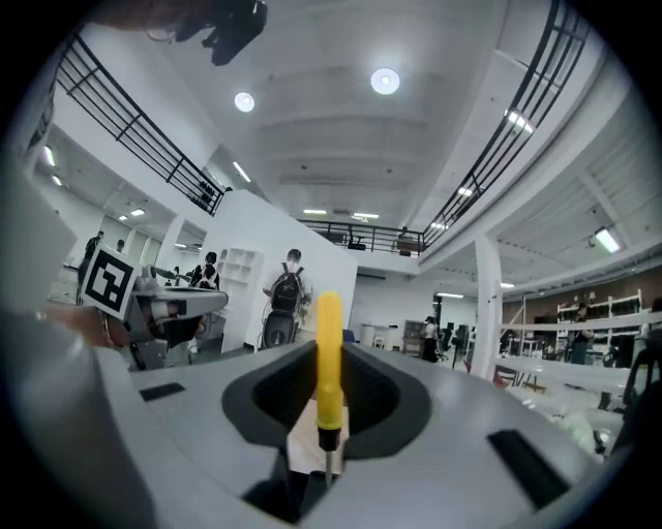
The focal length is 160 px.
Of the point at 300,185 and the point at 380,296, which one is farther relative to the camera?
the point at 300,185

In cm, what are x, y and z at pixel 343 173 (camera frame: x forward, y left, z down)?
(568.6, -42.8, -375.0)

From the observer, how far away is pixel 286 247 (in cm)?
308.1

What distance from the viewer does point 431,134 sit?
3333 mm

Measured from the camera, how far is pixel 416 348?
4.605m

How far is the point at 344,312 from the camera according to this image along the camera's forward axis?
265.4 centimetres

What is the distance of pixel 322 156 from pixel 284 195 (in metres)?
3.082

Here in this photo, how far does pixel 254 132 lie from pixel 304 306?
6112 mm

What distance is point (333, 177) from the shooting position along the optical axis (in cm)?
596.3

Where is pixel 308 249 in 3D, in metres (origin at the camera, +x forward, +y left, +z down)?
(3.032, 0.479, -0.341)

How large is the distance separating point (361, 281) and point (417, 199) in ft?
12.263

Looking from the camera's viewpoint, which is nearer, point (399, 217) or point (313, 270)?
point (313, 270)

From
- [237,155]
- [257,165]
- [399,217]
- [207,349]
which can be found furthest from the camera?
[399,217]

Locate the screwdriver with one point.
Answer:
[328, 352]

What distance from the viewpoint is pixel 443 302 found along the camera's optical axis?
20.701ft

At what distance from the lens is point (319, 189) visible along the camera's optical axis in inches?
265.75

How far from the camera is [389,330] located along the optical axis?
4807 millimetres

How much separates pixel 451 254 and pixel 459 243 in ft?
1.115
